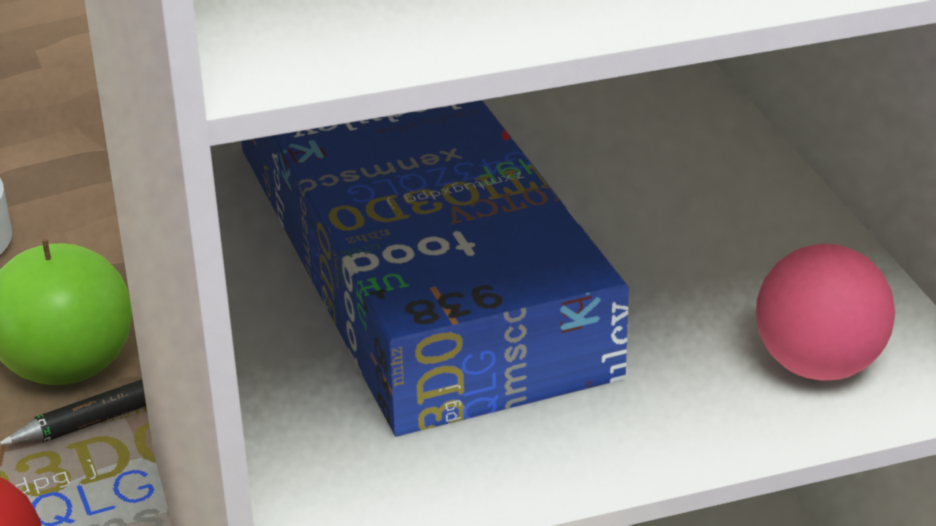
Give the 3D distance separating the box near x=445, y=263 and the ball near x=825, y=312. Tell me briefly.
~11.7 cm
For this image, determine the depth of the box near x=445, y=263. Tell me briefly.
Roughly 57.2 cm.
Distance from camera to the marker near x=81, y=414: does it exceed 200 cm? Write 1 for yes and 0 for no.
0
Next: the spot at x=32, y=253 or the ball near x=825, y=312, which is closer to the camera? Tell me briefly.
Should be the ball near x=825, y=312.
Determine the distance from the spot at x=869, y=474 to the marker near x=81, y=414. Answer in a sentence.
The distance is about 34.4 cm.
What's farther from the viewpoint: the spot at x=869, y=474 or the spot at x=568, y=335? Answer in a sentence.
I think the spot at x=869, y=474.
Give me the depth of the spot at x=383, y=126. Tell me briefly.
64.4 cm, roughly.
